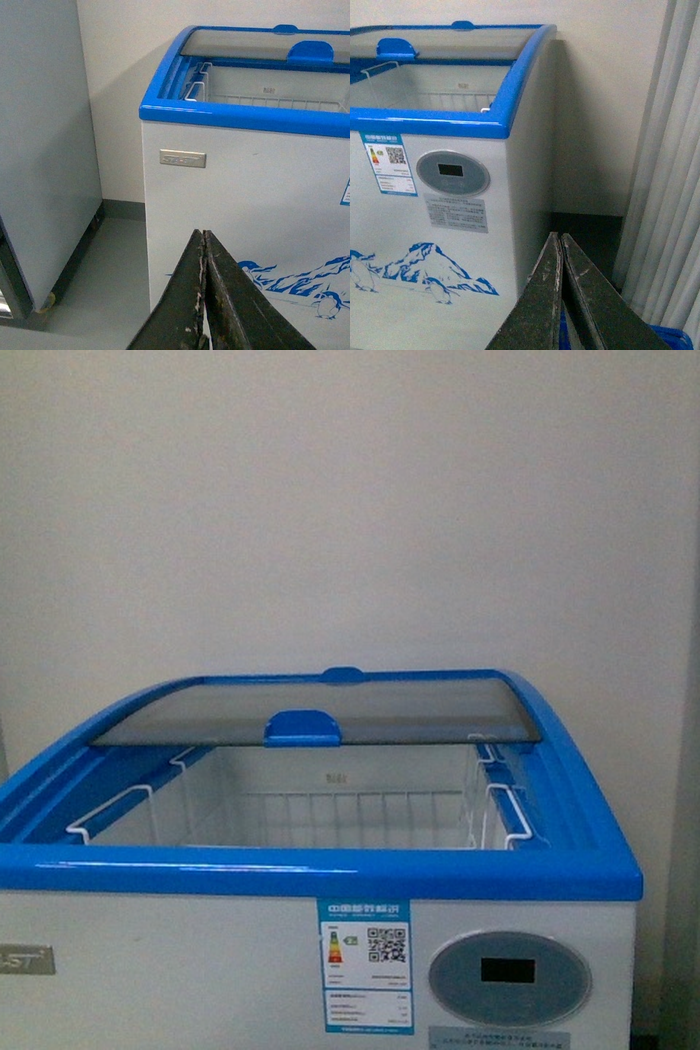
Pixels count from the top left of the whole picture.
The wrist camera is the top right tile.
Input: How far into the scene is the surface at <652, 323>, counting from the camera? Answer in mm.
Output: 821 millimetres
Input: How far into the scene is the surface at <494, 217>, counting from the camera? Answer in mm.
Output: 473 millimetres
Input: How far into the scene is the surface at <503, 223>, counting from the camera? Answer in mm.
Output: 476 millimetres
